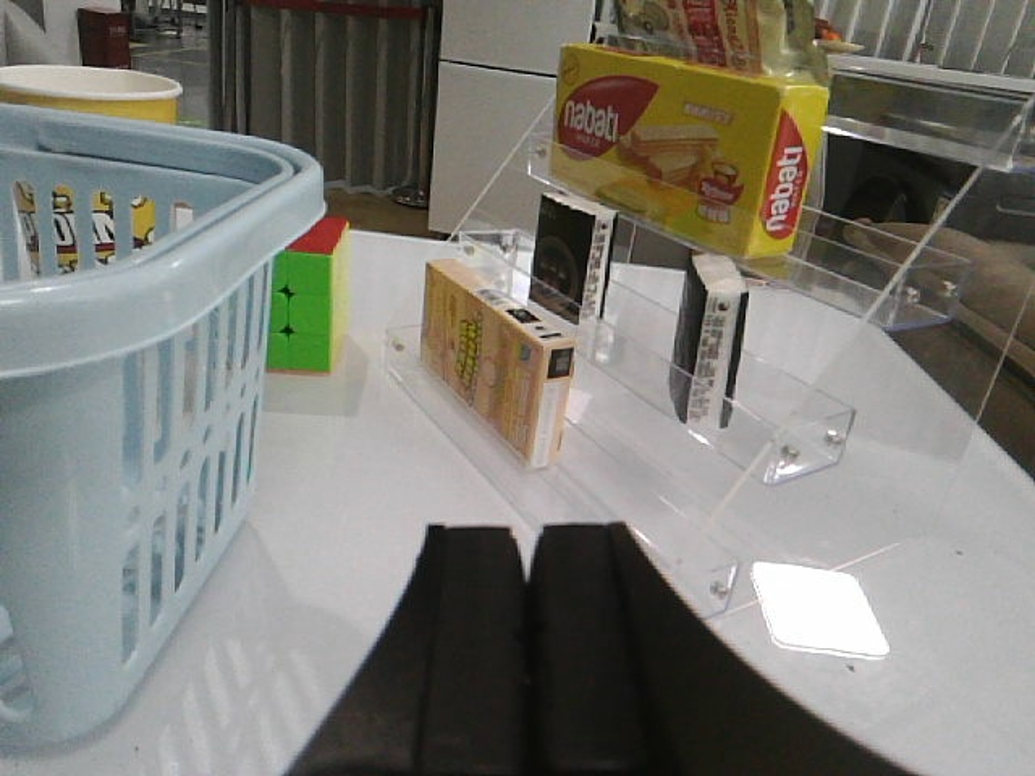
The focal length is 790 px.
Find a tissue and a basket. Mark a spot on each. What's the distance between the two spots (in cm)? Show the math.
Tissue: at (707, 340), depth ≈ 38.8 cm
Basket: at (194, 193), depth ≈ 37.3 cm
Gap in the image plane ≈ 25.2 cm
Depth gap = 38.8 - 37.3 = 1.5 cm
Straight-line distance = sqrt(gap in the image plane^2 + depth gap^2) = sqrt(25.2^2 + 1.5^2) = 25.2 cm
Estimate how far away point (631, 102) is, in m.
0.489
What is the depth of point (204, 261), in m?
0.232
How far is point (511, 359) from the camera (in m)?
0.476
